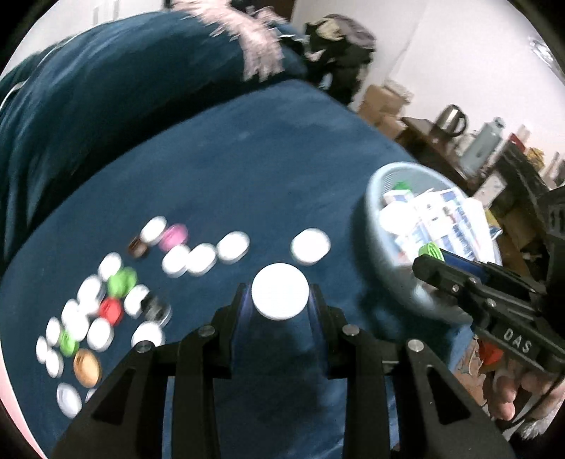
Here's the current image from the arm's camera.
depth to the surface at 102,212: 25.0 centimetres
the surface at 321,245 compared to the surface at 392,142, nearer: the surface at 321,245
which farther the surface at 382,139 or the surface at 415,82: the surface at 415,82
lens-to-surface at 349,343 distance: 7.2 centimetres
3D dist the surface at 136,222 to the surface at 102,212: 8.0 centimetres
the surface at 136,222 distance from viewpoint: 25.1 centimetres
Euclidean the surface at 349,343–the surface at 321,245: 18.7 centimetres
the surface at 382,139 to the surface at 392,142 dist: 3.1 centimetres
